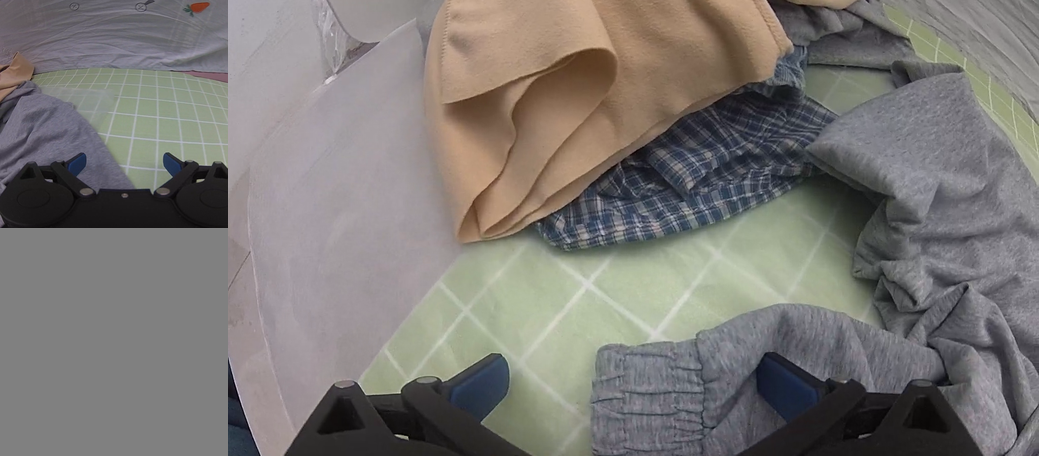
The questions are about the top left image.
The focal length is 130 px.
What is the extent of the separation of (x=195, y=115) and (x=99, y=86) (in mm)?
213

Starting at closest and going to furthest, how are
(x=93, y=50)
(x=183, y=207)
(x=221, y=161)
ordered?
(x=183, y=207), (x=221, y=161), (x=93, y=50)

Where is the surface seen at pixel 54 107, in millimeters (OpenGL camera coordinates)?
(-113, 13, -230)

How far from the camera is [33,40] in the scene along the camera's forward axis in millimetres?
368

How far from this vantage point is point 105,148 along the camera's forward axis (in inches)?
6.61

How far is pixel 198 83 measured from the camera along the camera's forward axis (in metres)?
0.276

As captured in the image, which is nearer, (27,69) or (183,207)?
(183,207)

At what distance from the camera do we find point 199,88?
26.5 cm

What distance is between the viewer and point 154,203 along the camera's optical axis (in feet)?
0.147

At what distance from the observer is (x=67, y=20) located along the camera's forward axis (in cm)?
30.7

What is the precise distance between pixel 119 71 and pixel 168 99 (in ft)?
0.523

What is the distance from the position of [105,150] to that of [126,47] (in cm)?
28.6

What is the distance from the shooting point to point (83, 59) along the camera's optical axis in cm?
37.3

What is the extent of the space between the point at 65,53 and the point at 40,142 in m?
0.315

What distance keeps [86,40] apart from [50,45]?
0.479 ft

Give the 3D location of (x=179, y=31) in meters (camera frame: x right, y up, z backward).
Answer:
(0.157, 0.212, -0.251)

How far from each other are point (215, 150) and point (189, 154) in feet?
0.167

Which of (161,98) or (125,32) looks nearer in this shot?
(161,98)

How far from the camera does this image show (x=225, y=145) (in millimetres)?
154

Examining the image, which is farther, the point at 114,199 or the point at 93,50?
the point at 93,50

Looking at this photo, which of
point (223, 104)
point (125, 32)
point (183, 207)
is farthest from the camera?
point (125, 32)

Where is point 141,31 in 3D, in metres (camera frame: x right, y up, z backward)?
(0.065, 0.218, -0.288)

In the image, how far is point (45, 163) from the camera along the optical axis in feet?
0.511
